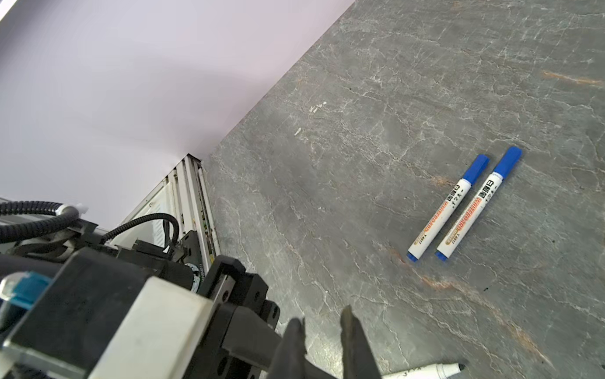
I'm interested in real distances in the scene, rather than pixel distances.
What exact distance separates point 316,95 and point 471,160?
11.87 inches

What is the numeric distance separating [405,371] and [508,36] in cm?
40.2

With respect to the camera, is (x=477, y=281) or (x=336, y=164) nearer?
(x=477, y=281)

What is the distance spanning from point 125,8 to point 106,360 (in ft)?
1.909

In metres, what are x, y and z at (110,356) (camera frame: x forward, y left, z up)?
(0.091, 0.054, -0.044)

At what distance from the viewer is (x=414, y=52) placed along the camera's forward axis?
445 mm

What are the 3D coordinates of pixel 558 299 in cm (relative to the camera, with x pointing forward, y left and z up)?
(25.1, -22.5, -9.0)

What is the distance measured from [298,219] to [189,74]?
0.372 metres

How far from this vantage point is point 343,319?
0.384ft

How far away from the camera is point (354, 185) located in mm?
419

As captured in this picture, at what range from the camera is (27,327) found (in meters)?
0.091

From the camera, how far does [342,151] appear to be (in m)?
0.456

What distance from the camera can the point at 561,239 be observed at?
0.862 feet

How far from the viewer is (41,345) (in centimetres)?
8.9

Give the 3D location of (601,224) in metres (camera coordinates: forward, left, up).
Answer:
(0.249, -0.269, -0.029)

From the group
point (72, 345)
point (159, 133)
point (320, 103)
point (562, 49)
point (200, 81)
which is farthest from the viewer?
point (159, 133)

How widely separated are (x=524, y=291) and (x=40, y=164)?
32.08 inches

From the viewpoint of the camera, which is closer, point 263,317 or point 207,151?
point 263,317

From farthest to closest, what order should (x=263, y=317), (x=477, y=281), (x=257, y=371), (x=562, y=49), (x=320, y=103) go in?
1. (x=320, y=103)
2. (x=562, y=49)
3. (x=477, y=281)
4. (x=263, y=317)
5. (x=257, y=371)

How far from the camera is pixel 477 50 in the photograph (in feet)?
1.251

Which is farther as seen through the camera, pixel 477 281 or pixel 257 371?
pixel 477 281

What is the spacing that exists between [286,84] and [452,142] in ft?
1.217

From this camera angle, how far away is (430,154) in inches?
14.50
